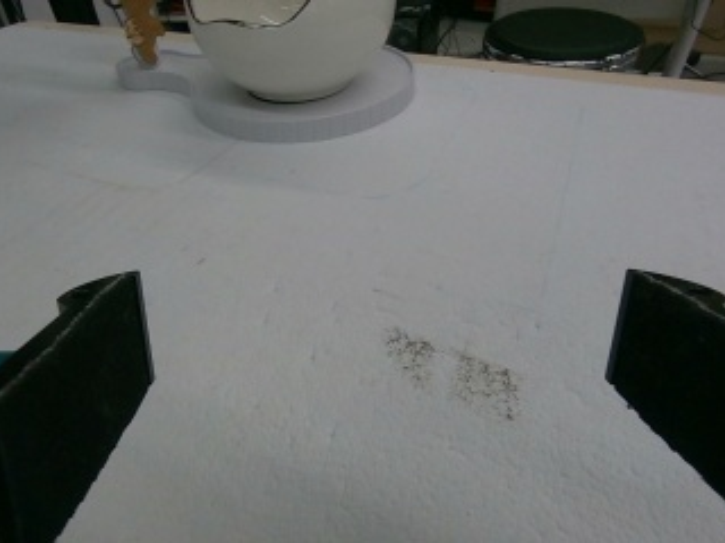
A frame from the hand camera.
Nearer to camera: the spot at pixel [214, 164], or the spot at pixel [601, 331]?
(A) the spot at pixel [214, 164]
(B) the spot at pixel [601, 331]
B
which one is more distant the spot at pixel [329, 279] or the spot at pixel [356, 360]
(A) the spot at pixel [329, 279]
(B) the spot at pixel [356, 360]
A
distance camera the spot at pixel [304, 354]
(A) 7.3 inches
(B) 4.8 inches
A
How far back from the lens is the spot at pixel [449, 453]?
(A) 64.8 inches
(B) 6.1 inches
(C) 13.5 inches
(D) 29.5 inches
B
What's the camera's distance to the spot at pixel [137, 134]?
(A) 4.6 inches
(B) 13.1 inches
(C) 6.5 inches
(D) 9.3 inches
B
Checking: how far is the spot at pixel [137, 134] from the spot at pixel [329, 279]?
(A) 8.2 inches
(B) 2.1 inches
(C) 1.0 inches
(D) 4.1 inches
A
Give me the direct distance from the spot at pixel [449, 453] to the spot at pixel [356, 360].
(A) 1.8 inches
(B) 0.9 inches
A
